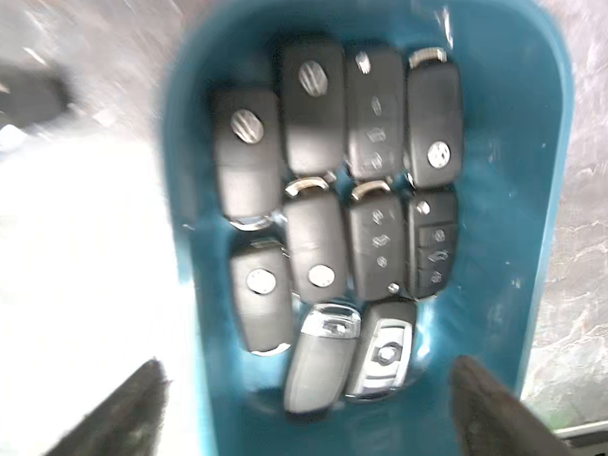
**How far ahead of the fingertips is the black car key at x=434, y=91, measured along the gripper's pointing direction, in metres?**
0.117 m

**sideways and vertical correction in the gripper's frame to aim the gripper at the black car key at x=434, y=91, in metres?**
right by 0.066 m, up by 0.052 m

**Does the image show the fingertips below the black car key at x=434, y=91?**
yes

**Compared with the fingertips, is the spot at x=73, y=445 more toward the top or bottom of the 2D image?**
bottom

